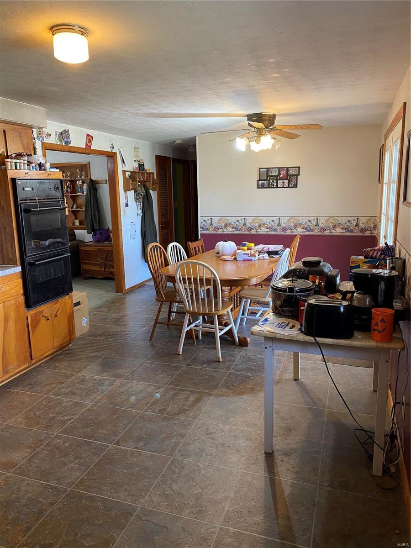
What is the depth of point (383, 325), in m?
2.006
